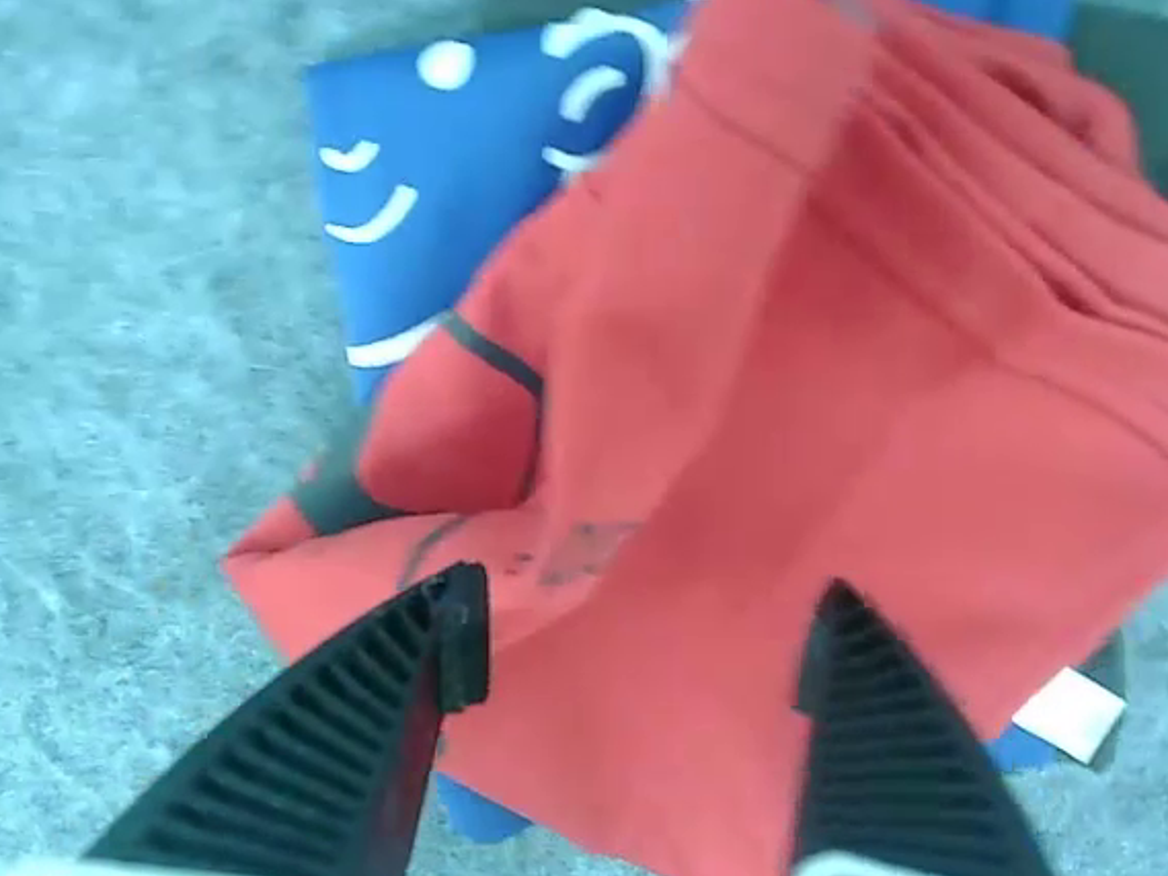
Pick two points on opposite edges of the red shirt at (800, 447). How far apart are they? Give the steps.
Real size ~ 17.6 cm
Endpoints: (503, 805), (1100, 87)
Apparent size = sqrt((1100 - 503)**2 + (805 - 87)**2) = 934 px
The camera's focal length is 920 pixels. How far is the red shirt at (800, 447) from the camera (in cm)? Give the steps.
Distance = focal length * real size / apparent size = 920 * 17.6 / 934 = 17.3 cm
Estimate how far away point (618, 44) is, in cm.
16.2
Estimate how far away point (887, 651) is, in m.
0.110
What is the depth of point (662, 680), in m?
0.186
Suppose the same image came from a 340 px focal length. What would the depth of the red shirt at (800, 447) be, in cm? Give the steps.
Distance = focal length * real size / apparent size = 340 * 17.6 / 934 = 6.4 cm
